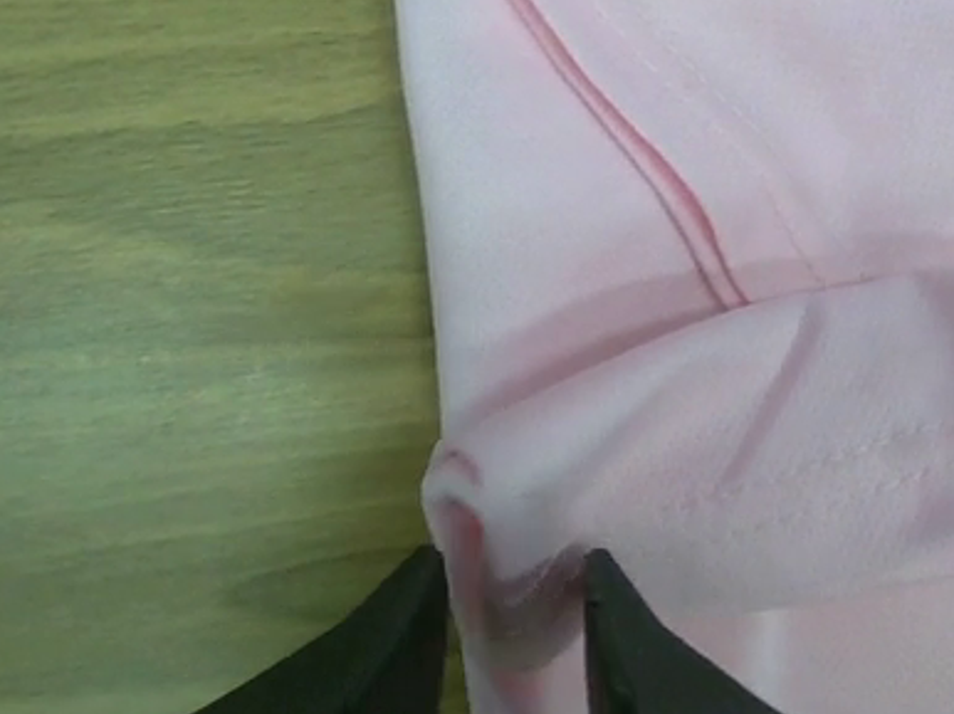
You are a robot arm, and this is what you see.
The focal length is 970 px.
My fingers vs the pink t-shirt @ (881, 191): how far apart, left to right? A rough figure will do. -> Right by 63 mm.
Quick check: fingertips to the pink t-shirt, along the approach axis, how far? A rough figure will do. -> 58 mm.
